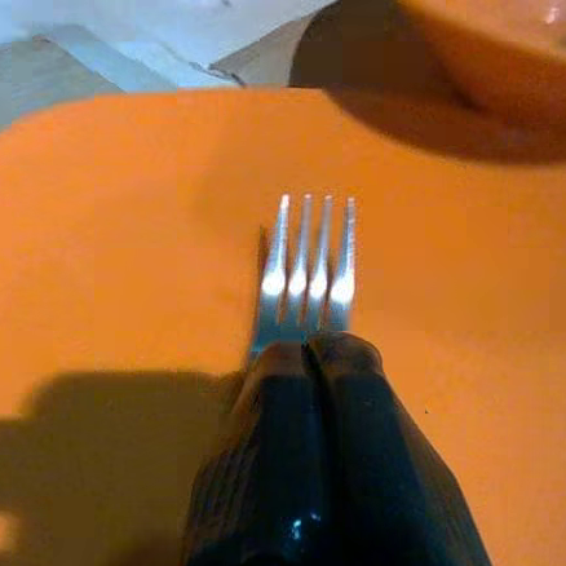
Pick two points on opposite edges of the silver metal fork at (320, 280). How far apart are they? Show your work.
Actual size ≈ 2.4 cm
Opposite edges: (263, 272), (353, 286)
Size in pixels = sqrt((353 - 263)^2 + (286 - 272)^2) = 91 px
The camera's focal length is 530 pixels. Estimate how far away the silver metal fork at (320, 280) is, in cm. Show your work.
Depth = focal length * actual size / size in pixels = 530 * 2.4 / 91 = 14.0 cm
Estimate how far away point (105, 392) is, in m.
0.132
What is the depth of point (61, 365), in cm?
13.6
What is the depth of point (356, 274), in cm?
14.6
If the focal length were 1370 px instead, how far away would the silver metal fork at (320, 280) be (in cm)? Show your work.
Depth = focal length * actual size / size in pixels = 1370 * 2.4 / 91 = 36.1 cm
